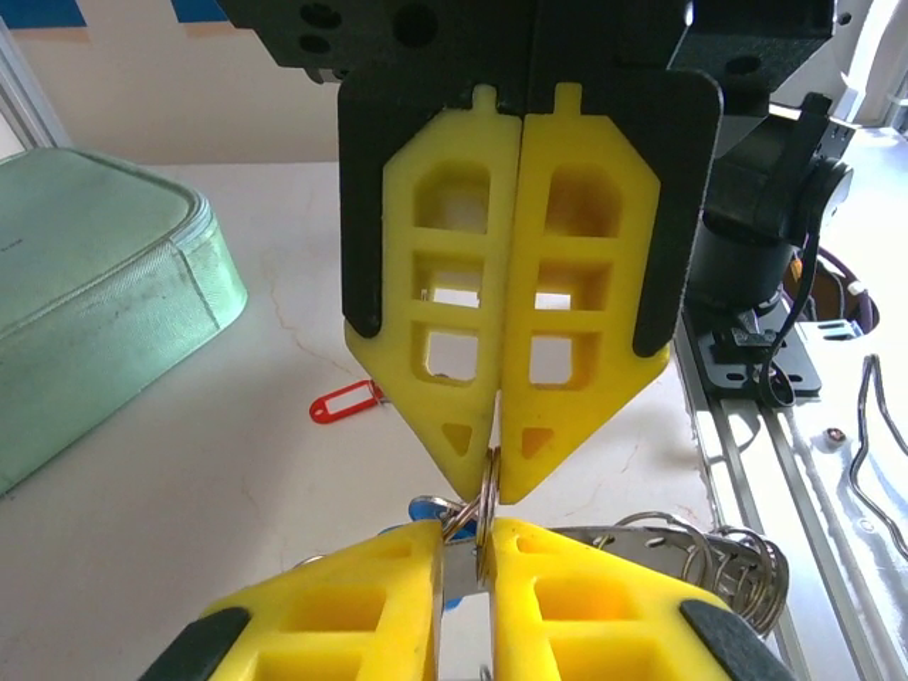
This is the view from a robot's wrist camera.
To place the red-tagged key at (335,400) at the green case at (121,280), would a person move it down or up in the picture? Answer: up
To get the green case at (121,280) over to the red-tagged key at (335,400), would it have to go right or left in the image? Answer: right
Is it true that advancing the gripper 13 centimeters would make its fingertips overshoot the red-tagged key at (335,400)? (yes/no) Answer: no
